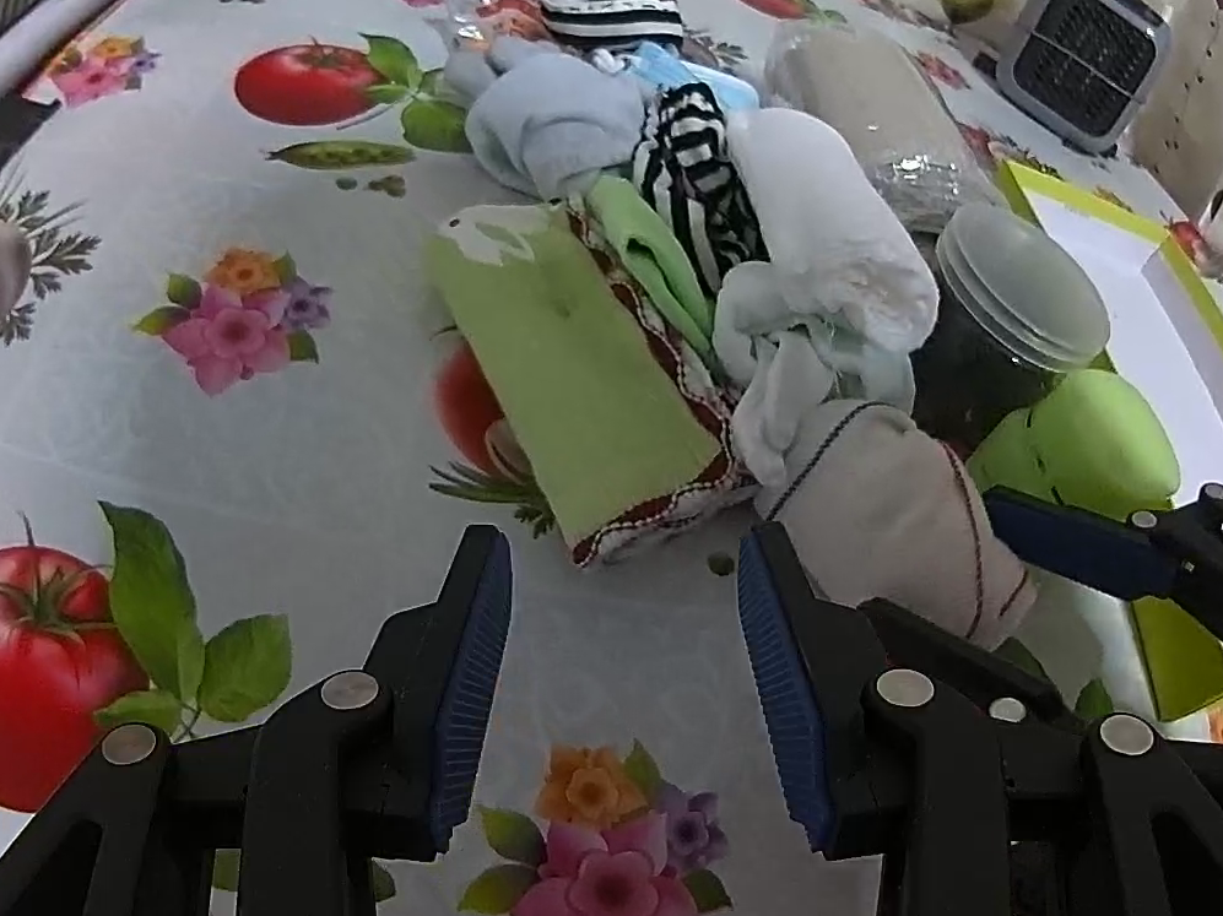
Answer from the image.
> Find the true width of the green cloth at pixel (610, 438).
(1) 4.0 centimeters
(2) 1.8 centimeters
1
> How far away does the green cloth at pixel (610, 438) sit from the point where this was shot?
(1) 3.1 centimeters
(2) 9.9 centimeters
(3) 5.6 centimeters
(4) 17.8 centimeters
4
